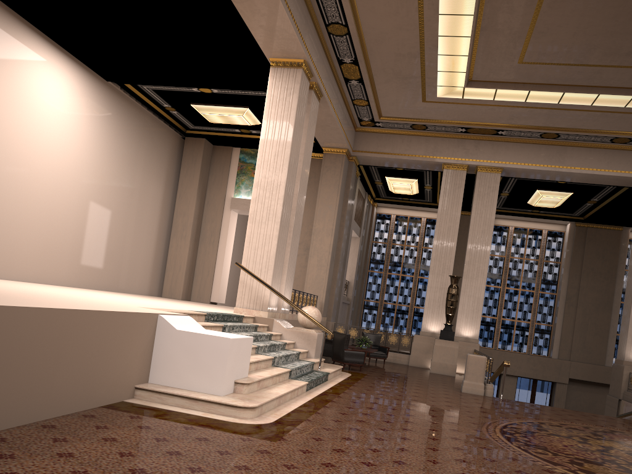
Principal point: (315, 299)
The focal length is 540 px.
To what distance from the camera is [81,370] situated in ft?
16.7

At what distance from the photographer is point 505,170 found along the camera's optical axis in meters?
16.7

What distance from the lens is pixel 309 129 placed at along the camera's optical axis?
12440mm

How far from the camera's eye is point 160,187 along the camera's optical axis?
17.3m

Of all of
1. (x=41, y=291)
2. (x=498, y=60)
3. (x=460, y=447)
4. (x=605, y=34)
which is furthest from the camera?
(x=498, y=60)

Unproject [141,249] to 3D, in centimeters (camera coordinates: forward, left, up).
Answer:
(1668, 537, 155)

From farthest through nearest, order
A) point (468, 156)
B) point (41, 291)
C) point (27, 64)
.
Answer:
point (468, 156) → point (27, 64) → point (41, 291)

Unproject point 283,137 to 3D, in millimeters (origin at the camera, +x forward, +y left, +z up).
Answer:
(11279, 672, 3362)

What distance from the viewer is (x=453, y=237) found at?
660 inches

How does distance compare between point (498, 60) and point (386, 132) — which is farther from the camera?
point (386, 132)

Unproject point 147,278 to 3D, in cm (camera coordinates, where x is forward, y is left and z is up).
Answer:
(1730, 535, 68)

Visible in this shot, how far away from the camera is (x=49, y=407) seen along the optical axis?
4724 millimetres

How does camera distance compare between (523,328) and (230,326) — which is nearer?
(230,326)

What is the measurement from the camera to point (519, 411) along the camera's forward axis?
31.5ft

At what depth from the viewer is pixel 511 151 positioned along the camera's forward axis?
1636 centimetres

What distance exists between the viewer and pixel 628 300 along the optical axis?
15944 millimetres

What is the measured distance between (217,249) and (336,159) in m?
4.98

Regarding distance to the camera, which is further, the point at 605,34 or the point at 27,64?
the point at 27,64

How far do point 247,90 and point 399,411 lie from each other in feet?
30.0

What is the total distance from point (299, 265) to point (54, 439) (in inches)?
544

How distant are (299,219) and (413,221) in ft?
41.9

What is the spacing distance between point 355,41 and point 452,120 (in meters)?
5.00

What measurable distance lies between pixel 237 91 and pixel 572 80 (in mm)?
8074
